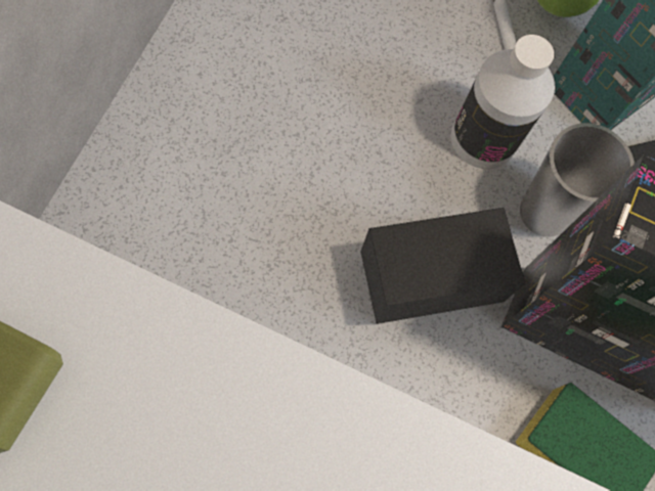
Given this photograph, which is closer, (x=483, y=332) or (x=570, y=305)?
(x=570, y=305)

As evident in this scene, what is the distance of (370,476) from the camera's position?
0.227 metres

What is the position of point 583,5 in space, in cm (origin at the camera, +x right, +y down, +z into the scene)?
(24.4, -22.8, 72.1)

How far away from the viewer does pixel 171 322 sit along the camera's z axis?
238mm

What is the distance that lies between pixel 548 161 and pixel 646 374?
0.185 meters

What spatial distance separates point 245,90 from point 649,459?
0.464 m

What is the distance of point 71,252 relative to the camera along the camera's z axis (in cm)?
24.3

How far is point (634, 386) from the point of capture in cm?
62.7

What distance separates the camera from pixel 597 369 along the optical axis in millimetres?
633

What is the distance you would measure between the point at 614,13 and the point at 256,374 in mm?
503

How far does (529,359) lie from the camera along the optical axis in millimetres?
641

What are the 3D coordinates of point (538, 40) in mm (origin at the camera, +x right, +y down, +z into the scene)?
(161, -156, 579)

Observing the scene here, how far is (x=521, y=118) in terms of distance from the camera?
60.8 cm

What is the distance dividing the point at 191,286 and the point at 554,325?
29.6cm

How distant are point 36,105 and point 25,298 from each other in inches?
14.63

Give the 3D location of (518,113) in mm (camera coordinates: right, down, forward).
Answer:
(152, -105, 603)

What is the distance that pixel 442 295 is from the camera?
23.30 inches

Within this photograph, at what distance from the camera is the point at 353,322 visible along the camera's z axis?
2.100 ft

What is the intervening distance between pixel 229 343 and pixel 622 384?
0.492m
